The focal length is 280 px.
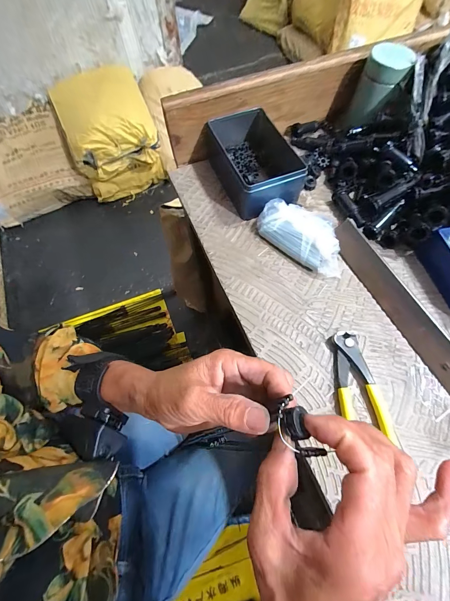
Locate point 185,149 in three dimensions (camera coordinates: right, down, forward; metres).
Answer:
(-0.063, -0.241, 0.452)

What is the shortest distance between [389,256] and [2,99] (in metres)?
1.893

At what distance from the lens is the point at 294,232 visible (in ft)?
1.256

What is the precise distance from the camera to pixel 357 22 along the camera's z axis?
4.721 ft

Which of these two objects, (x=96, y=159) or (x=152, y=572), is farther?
(x=96, y=159)

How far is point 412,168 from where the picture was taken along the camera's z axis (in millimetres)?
400

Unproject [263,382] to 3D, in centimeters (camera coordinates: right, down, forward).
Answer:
(2.8, 5.9, 20.5)

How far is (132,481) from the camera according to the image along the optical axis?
0.413 meters

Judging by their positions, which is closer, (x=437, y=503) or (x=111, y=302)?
(x=437, y=503)

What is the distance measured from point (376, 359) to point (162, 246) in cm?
115.2

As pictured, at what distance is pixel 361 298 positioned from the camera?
36.7 cm

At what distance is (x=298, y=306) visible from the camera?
362mm

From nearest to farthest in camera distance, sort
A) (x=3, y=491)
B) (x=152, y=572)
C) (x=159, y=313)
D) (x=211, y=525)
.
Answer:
(x=3, y=491), (x=152, y=572), (x=211, y=525), (x=159, y=313)

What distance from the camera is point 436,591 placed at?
249mm

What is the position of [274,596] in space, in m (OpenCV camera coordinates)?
(0.025, 0.148, 0.142)

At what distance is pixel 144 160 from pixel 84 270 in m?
0.597

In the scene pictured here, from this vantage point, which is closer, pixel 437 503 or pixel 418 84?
pixel 437 503

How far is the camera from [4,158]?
1.365 meters

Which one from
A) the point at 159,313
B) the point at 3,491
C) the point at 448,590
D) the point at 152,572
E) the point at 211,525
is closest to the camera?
the point at 3,491

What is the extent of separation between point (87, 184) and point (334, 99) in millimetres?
1282

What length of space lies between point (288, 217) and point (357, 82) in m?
0.278

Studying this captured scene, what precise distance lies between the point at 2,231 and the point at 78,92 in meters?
0.749

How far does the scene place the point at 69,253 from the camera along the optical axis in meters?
1.344
